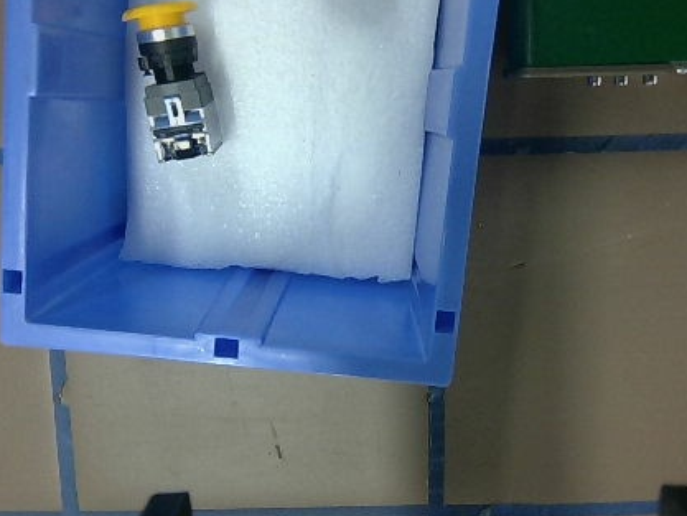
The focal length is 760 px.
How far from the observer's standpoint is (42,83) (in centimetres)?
32.7

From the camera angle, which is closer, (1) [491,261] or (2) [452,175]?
(2) [452,175]

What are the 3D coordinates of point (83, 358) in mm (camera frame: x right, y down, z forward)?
(-164, 63, 489)

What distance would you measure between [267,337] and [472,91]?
0.464 feet

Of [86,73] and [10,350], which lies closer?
[86,73]

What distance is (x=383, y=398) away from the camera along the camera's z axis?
489 millimetres

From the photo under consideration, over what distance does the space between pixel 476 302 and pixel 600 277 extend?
0.077 meters

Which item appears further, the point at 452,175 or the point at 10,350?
the point at 10,350

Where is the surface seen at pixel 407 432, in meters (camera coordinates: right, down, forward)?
(0.041, 0.112, 0.493)

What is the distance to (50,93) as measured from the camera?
1.106 feet

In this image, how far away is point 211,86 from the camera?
41.5cm

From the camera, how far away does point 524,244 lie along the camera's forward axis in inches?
18.36

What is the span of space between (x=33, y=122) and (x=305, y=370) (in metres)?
0.158

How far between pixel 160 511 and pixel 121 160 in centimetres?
32.2

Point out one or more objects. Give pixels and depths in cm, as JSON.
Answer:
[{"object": "white foam liner", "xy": [290, 167], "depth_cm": 42.8}]

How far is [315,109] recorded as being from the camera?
1.385 feet

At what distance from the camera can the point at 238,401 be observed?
492mm

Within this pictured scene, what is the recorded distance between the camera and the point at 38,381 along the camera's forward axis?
49.2cm
